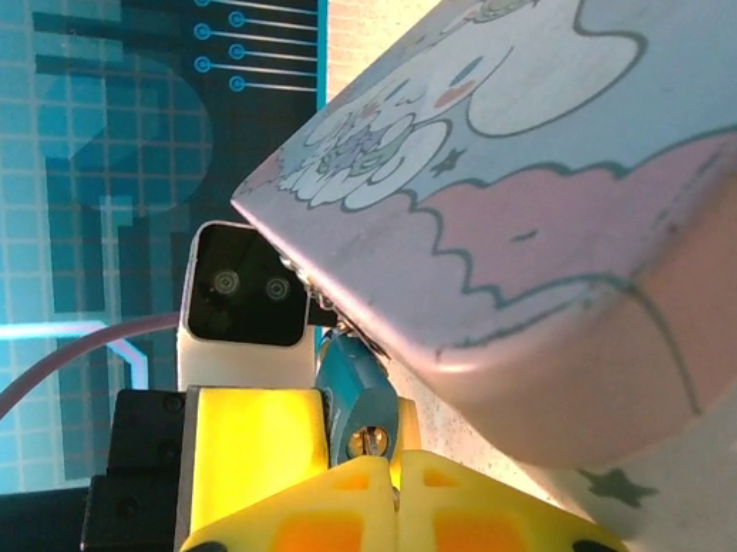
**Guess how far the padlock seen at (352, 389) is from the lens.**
Its depth is about 0.102 metres.

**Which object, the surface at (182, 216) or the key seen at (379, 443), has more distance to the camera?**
That's the surface at (182, 216).

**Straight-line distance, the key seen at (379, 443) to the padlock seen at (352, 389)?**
Close to 0.011 metres.

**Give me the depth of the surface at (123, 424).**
Approximately 0.168 metres.

